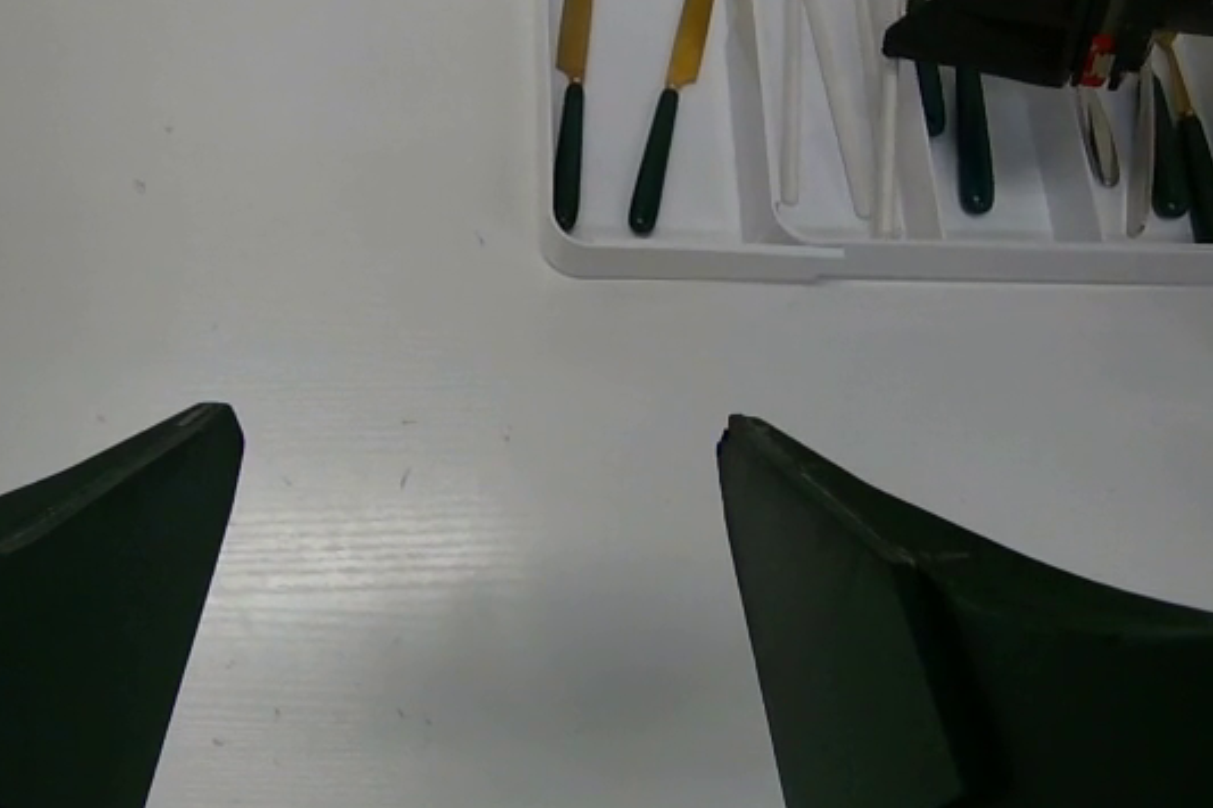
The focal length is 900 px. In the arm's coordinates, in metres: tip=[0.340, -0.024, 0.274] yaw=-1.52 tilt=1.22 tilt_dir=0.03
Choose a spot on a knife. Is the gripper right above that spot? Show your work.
Knife: pixel (683, 69)
Going straight down, the gripper lands at: (457, 561)
Offset right in the image ≈ 0.110 m
Offset up in the image ≈ 0.249 m
Image right, in the arm's axes = (cos(yaw), sin(yaw)) = (cos(-1.52), sin(-1.52)) = (0.051, -0.999)
Image up, in the arm's axes = (-sin(yaw), cos(yaw)) = (0.999, 0.051)
Move = offset right × image right + offset up × image up = 0.110 × (0.051, -0.999) + 0.249 × (0.999, 0.051) = (0.254, -0.097) m
Goal = tip + move = (0.340, -0.024) + (0.254, -0.097) = (0.594, -0.121) m
Distance to move = √(0.254² + (-0.097)²) = 0.272 m
Lined up (within 0.02 m)? 0.272 ≥ 0.02, so no
